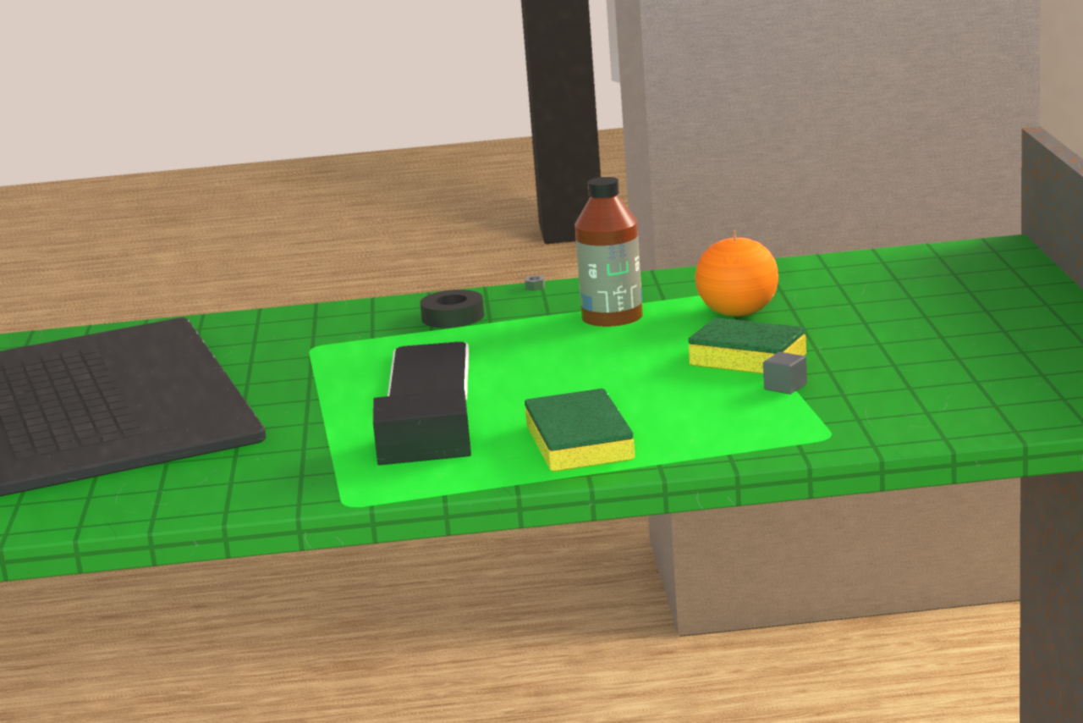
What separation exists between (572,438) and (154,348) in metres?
0.535

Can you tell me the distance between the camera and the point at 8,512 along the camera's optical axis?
171.3cm

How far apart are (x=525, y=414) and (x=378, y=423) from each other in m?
0.139

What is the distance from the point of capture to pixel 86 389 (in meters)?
1.942

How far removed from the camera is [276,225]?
5769 mm

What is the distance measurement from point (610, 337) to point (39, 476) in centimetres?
56.7

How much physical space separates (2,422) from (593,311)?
0.575 m

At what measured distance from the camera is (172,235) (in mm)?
5754

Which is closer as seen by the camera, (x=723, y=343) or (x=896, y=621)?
(x=723, y=343)

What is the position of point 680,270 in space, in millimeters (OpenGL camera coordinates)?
(148, 96, -2182)

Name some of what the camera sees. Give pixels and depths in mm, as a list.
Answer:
- cube (784, 372): 1819 mm
- block (420, 427): 1734 mm

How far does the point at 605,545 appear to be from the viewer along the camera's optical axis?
366.2 cm

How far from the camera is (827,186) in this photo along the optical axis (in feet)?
10.100

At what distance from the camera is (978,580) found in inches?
130.88

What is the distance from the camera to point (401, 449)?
1740 mm

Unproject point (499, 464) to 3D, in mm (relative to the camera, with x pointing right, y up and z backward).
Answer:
(-35, -86, -1727)

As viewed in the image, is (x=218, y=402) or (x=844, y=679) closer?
(x=218, y=402)

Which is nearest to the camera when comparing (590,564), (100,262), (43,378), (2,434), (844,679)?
(2,434)
